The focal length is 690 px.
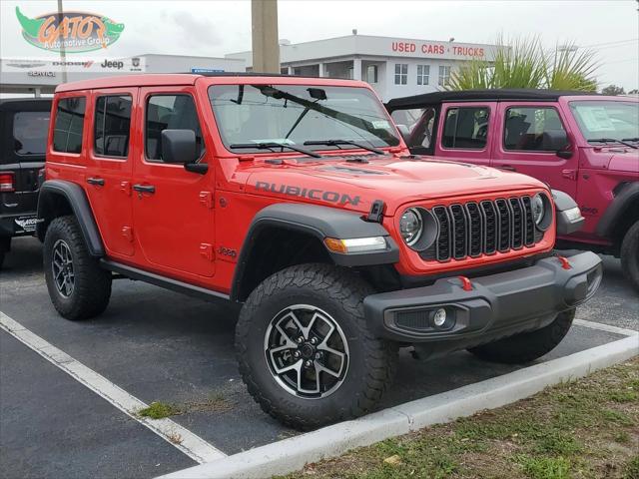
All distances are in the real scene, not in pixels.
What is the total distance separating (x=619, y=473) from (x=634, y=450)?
0.28 meters

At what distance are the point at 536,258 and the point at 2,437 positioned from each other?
3136mm

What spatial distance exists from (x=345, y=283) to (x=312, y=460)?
86 centimetres

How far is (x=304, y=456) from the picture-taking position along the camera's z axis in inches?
125

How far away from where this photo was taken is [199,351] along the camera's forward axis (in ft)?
16.8

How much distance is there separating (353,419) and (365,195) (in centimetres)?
113

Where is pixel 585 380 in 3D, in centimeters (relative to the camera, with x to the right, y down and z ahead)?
(163, 86, 423)

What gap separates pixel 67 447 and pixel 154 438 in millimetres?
441

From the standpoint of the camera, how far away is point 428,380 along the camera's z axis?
445 centimetres

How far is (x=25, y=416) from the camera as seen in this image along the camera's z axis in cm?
399

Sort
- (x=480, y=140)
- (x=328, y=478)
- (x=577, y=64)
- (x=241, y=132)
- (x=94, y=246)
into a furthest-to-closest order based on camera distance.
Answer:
(x=577, y=64) → (x=480, y=140) → (x=94, y=246) → (x=241, y=132) → (x=328, y=478)

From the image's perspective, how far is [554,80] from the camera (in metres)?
11.4

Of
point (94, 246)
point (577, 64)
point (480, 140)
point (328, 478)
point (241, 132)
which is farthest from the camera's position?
point (577, 64)

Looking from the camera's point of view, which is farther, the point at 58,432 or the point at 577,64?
the point at 577,64

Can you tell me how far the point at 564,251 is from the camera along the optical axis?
165 inches

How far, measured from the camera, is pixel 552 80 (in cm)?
1147

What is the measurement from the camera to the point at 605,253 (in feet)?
22.6

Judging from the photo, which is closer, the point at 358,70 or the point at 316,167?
the point at 316,167

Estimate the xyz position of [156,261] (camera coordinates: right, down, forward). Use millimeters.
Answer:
(-1162, 160, 4922)

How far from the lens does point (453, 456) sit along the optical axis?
327 cm

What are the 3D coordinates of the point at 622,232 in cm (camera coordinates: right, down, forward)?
(294, -7, 671)

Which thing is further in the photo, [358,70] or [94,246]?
[358,70]

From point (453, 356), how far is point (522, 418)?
1249 mm
